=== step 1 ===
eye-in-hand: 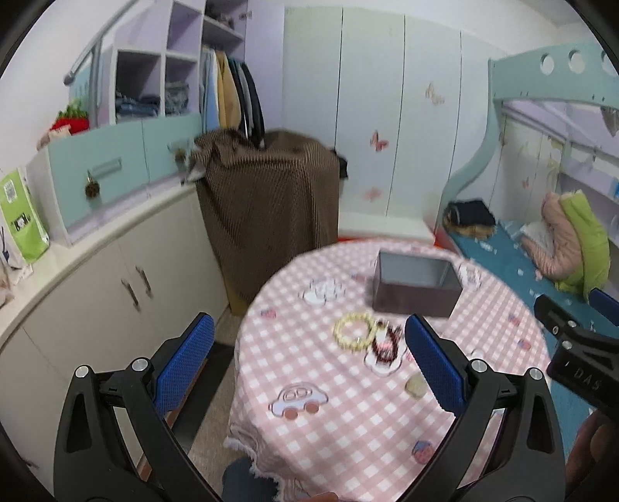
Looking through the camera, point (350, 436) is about 19.6 centimeters away.
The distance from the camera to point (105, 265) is 45.5 centimeters.
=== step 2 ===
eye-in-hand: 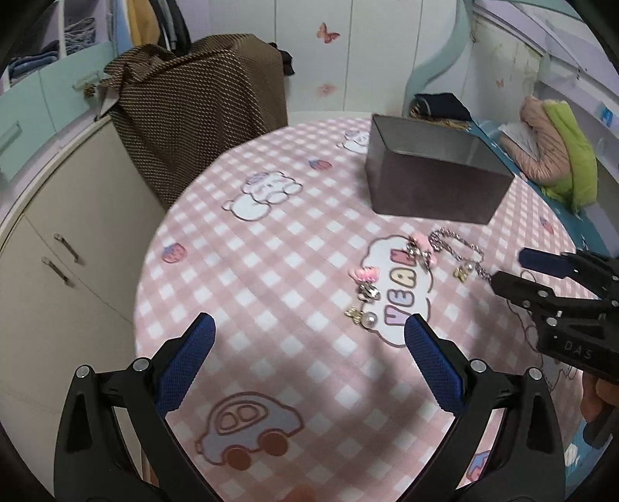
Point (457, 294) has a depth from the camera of 16.0 centimeters.
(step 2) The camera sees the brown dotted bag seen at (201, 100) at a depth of 50.8 centimeters.
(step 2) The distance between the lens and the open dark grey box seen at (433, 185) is 18.2 centimeters.
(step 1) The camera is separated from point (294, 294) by 40.8 centimeters.
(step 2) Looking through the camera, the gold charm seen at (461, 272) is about 17.3 centimeters away.
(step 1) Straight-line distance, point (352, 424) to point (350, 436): 1.6 centimeters.
